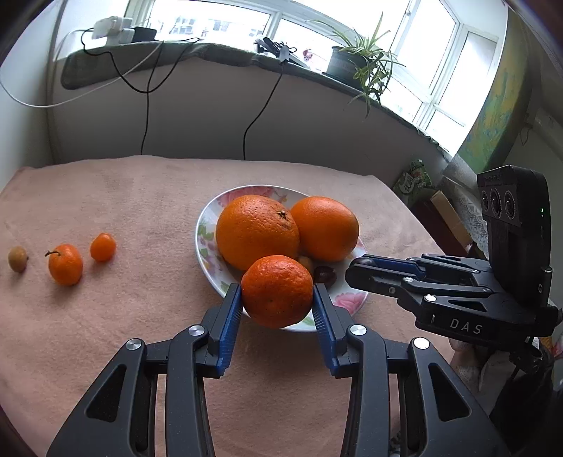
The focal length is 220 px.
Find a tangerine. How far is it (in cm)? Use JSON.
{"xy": [277, 291], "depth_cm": 10.3}
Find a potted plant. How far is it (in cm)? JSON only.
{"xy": [362, 59], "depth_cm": 37.7}
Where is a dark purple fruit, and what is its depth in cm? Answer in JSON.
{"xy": [324, 274], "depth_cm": 19.8}
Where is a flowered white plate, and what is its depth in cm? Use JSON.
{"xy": [202, 239], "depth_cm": 17.6}
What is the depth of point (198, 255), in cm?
15.9
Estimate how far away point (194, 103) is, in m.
0.36
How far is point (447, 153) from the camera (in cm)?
81.1
